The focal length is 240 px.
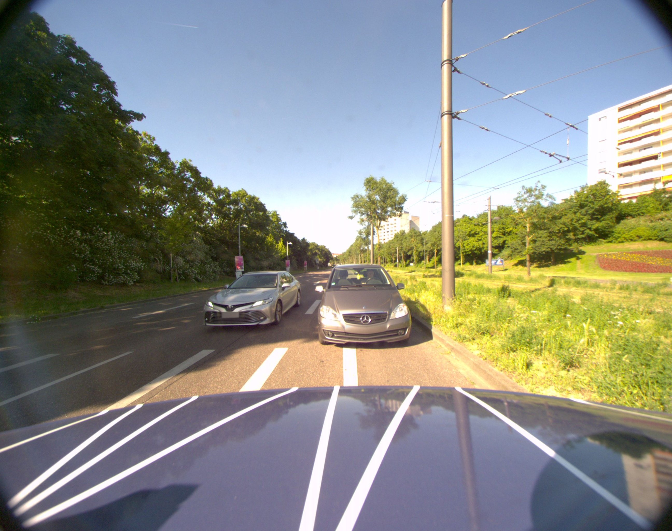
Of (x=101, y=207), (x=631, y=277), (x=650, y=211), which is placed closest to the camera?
(x=101, y=207)

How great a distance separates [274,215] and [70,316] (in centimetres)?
4949

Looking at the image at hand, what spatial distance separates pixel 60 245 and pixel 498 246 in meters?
64.9

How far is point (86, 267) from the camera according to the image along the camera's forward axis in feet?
43.7

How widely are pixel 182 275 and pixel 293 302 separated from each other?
641 inches

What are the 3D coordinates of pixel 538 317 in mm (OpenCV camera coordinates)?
(4797, 1175, 5637)

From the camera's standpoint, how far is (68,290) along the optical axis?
11735 mm

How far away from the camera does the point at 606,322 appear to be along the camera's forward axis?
4753 millimetres

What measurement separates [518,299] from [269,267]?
1475 inches

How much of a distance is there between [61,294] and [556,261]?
52.4m

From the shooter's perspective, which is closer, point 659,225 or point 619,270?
point 619,270

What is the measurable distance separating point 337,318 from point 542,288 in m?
15.1

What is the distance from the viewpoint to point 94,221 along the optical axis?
15.8 m

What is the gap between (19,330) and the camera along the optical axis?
7.48 meters

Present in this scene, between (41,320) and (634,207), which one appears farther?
(634,207)

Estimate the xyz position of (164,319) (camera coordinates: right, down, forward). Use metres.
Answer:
(-6.00, 1.79, 8.20)

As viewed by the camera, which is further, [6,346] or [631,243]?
[631,243]

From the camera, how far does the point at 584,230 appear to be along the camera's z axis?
121ft

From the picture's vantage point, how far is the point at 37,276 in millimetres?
11899

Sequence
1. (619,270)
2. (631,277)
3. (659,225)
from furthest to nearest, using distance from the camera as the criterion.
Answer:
(659,225), (619,270), (631,277)

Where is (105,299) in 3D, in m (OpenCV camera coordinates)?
(-12.04, 1.61, 12.27)

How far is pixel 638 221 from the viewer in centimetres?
3440

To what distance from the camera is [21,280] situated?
450 inches
